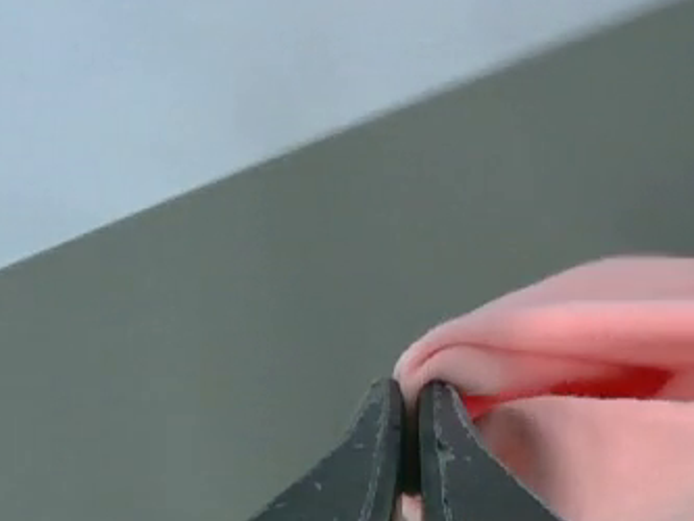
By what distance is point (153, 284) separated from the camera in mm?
675

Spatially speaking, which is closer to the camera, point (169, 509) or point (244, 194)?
point (169, 509)

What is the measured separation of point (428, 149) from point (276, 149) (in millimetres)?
121

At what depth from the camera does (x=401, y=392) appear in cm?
13.4

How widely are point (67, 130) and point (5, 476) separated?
28.2 centimetres

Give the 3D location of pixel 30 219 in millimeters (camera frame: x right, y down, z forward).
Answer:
(-248, -32, 673)

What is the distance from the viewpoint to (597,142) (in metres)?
0.584

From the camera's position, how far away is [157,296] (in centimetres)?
67.0

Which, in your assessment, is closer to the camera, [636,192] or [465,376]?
[465,376]

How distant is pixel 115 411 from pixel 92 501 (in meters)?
0.068

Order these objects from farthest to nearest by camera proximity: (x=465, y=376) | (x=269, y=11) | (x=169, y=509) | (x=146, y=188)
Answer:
1. (x=146, y=188)
2. (x=169, y=509)
3. (x=269, y=11)
4. (x=465, y=376)

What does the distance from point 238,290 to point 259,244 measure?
0.040 m

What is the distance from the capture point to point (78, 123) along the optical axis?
0.580 meters

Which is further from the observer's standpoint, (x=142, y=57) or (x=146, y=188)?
(x=146, y=188)

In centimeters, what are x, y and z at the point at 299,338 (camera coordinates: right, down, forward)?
(-3.5, 5.8, 61.6)

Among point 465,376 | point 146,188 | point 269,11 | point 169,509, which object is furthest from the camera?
point 146,188

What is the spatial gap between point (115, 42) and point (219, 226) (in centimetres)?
18.9

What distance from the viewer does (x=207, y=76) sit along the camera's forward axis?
564mm

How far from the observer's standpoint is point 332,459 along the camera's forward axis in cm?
10.3

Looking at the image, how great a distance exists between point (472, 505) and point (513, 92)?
0.567 m

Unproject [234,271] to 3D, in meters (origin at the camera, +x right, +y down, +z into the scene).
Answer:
(-0.087, 0.009, 0.653)

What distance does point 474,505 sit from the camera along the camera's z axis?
87 millimetres

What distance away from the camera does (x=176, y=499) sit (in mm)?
609
